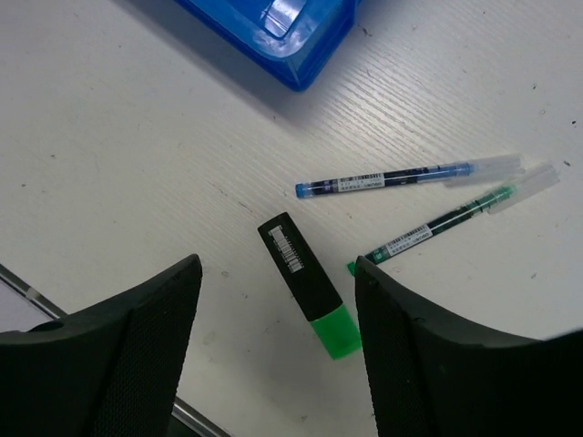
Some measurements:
Euclidean the blue pen near (392, 178)–the green pen near (446, 221): 46 millimeters
sensor-to-blue pen near (392, 178) distance: 227 millimeters
the green pen near (446, 221) camera distance: 230 millimeters
the spot at pixel (445, 154) depth: 228 millimeters
closer one (the spot at pixel (298, 50), the spot at pixel (129, 63)): the spot at pixel (298, 50)
the spot at pixel (242, 251) camera depth: 254 millimeters
viewer distance to the spot at pixel (430, 139): 228 millimeters
